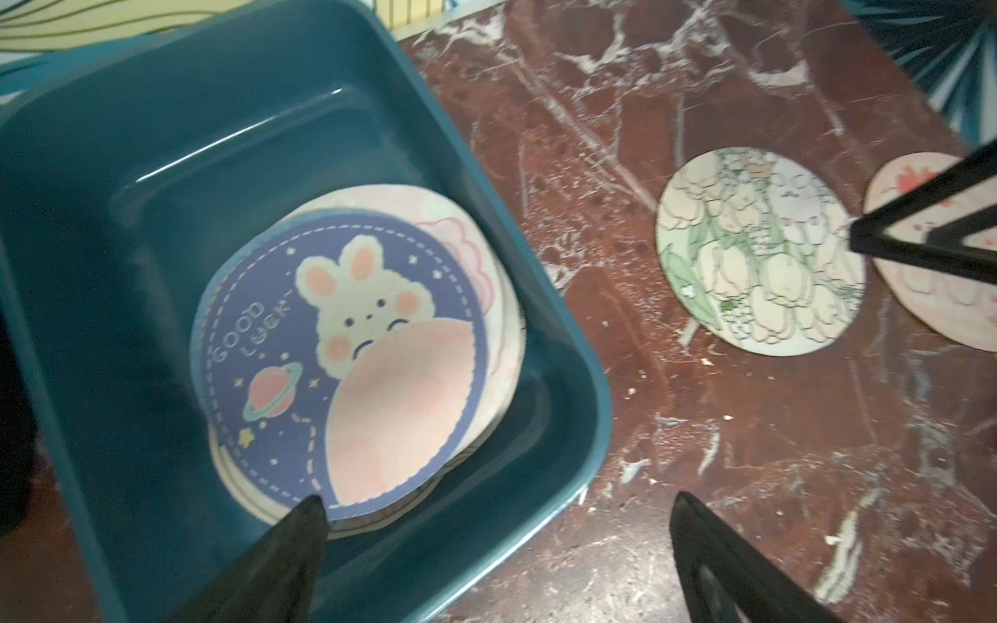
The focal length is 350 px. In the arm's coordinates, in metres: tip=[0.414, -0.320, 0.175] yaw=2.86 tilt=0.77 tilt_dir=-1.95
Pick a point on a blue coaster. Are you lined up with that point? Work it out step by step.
Blue coaster: pixel (340, 347)
Where the gripper would land if it went straight down: (476, 456)
Offset right in the picture ~ -0.088 m
Offset up in the picture ~ 0.064 m
Picture right, in the arm's axes = (cos(yaw), sin(yaw)) = (cos(2.86), sin(2.86)) = (-0.961, 0.278)
Picture up, in the arm's axes = (-sin(yaw), cos(yaw)) = (-0.278, -0.961)
Move = offset right * picture right + offset up * picture up = -0.088 * (-0.961, 0.278) + 0.064 * (-0.278, -0.961) = (0.067, -0.086) m
Goal = tip + move = (0.414, -0.320) + (0.067, -0.086) = (0.481, -0.406) m
Distance to move = sqrt(0.067**2 + (-0.086)**2) = 0.109 m
Lined up (within 0.02 m)? 0.109 >= 0.02, so no
